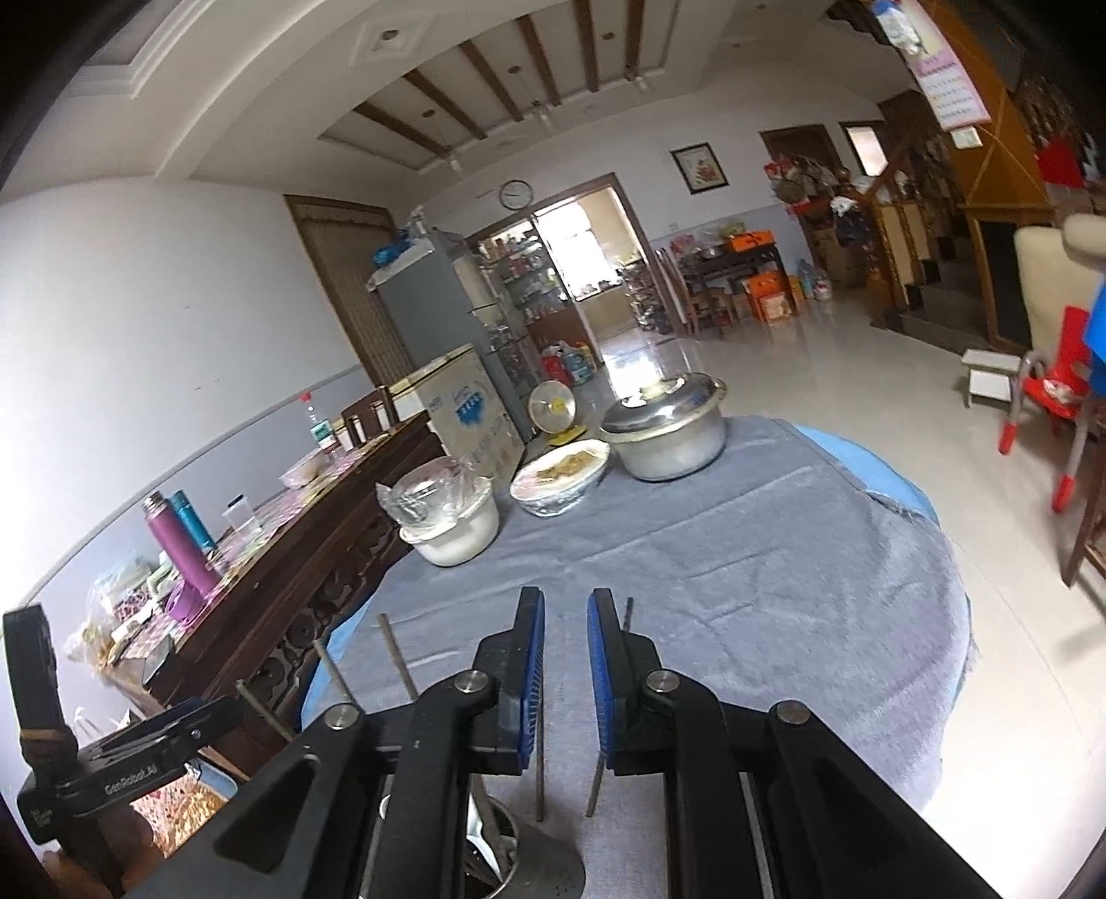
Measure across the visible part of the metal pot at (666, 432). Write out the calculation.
Actual size ≈ 14.6 cm
Edges: (651, 384), (689, 473)
Size in the image = √((689 − 651)² + (473 − 384)²) = 97 px
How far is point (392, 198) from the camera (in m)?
3.30
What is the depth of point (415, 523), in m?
0.66
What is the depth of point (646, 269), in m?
4.37
